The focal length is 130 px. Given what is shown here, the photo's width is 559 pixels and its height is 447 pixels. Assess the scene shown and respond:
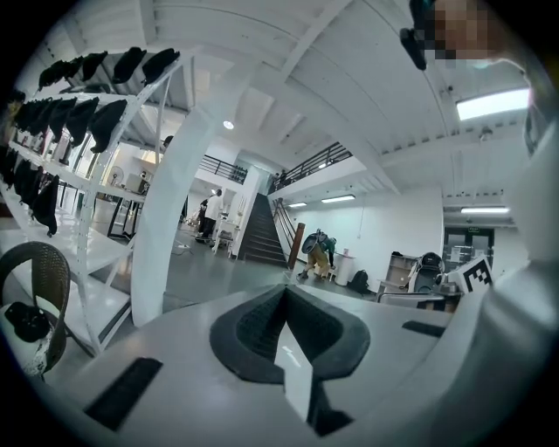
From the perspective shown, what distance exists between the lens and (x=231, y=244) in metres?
2.940

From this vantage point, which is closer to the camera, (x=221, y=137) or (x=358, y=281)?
(x=358, y=281)

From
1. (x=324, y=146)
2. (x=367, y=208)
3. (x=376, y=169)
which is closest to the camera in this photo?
(x=376, y=169)

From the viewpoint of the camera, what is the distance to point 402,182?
2165 millimetres

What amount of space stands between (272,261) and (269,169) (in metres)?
6.190

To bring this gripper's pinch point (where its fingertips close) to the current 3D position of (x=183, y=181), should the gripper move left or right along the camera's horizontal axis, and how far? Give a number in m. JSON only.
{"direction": "left", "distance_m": 0.676}

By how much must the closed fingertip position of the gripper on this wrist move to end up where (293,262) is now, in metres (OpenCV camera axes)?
(0.271, 0.989, 3.217)

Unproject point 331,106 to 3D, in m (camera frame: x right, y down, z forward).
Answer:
(0.646, -1.522, 1.342)

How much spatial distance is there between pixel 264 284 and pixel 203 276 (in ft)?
2.834

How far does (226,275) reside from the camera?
174.0cm

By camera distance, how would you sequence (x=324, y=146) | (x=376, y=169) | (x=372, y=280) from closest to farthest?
(x=376, y=169), (x=372, y=280), (x=324, y=146)

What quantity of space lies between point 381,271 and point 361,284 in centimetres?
52.1

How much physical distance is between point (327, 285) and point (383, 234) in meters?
1.746

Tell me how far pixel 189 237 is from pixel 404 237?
5350 mm

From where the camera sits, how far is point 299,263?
4431 millimetres

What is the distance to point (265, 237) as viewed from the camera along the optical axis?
3.925m

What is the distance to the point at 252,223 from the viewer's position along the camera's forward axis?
2932mm

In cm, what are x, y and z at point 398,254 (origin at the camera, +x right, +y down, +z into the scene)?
(236.3, 65.6, 212.3)

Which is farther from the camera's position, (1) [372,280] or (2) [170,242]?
(1) [372,280]

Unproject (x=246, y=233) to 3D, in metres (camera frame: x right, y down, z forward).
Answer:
(-0.792, 0.251, 2.869)

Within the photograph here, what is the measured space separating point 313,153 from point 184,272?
6.943 m

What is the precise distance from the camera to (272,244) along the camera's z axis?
387.3 centimetres

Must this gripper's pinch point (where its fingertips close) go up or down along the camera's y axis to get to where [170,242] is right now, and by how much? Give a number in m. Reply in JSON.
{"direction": "down", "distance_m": 0.100}

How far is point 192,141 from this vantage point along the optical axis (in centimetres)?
72.9

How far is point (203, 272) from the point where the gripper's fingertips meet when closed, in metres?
1.892

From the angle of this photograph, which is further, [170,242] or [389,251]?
[389,251]

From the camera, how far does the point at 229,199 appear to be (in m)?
6.320
